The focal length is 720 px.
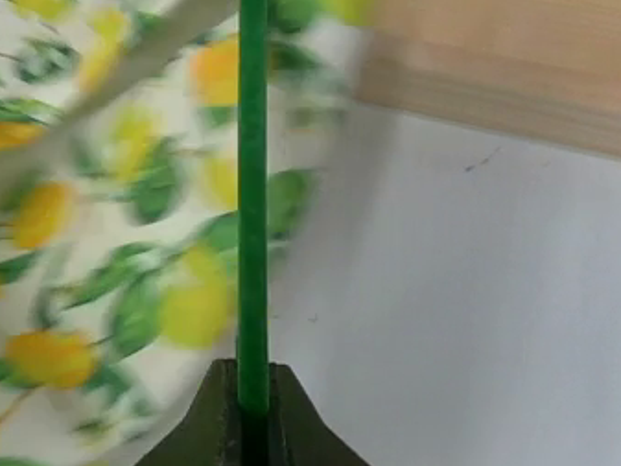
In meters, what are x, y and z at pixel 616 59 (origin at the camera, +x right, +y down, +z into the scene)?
(0.171, -0.097, 0.423)

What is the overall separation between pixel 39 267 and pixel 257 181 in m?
0.103

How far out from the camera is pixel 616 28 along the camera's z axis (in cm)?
42.8

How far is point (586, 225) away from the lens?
0.401 metres

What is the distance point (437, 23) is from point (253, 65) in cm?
32.3

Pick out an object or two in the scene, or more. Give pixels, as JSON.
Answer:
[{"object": "green hanger", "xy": [253, 109]}]

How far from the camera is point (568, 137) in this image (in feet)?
1.315

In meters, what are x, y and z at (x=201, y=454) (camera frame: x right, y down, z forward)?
(-0.014, 0.029, 0.092)

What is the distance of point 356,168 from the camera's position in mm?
415

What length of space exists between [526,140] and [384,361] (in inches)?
5.82

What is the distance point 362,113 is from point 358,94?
12 millimetres

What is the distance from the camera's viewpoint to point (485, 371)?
0.381 metres

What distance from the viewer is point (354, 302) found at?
393 mm

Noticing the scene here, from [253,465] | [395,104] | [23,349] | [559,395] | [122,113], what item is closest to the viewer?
[253,465]

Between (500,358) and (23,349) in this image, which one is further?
(500,358)

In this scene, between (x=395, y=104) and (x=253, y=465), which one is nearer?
(x=253, y=465)

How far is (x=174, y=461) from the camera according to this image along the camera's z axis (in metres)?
0.089

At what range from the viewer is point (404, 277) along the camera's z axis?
1.301 feet
